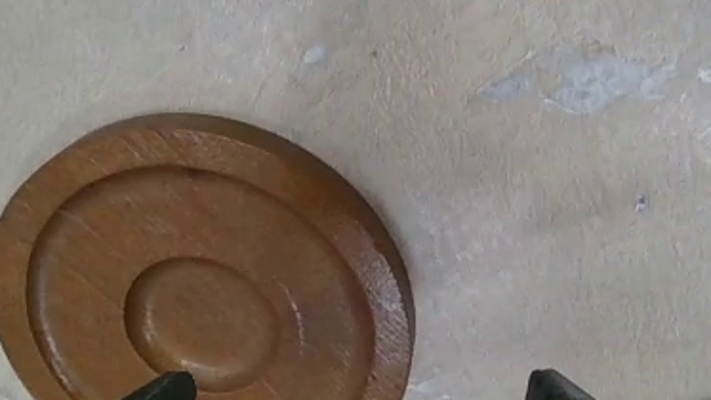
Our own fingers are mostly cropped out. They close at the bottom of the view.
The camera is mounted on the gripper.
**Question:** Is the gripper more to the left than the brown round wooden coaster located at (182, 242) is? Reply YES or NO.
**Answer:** NO

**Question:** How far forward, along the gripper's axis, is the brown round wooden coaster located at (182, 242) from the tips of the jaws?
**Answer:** around 4.4 cm

